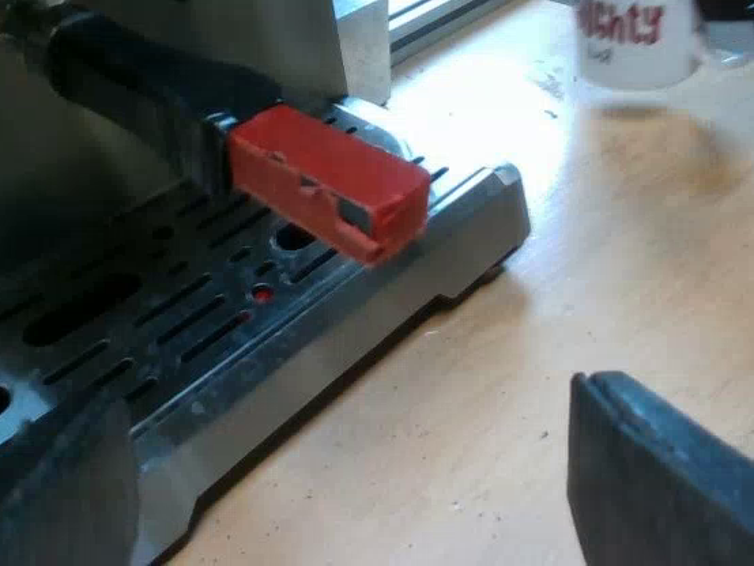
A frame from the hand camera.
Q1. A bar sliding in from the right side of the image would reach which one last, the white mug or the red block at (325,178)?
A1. the red block

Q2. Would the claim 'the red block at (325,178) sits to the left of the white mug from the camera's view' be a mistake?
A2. no

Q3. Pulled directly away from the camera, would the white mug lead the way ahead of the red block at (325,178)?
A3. yes

